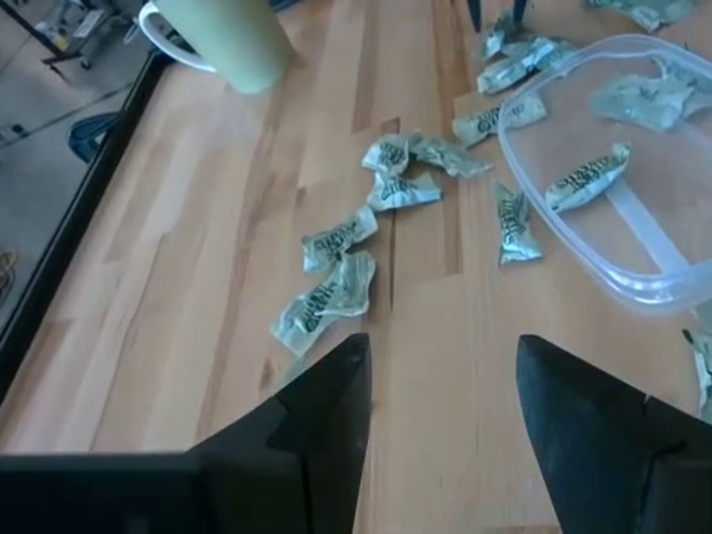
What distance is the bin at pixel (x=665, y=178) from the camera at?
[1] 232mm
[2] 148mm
[1] 232mm
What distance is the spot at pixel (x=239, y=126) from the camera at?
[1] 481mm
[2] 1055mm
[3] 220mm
[1] 481mm
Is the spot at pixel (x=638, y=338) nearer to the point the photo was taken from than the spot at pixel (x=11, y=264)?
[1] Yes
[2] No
[1] Yes
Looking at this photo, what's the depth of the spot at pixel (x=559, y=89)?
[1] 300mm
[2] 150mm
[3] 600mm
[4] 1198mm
[1] 300mm
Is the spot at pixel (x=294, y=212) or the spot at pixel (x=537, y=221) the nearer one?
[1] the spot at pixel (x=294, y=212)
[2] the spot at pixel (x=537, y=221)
[2] the spot at pixel (x=537, y=221)
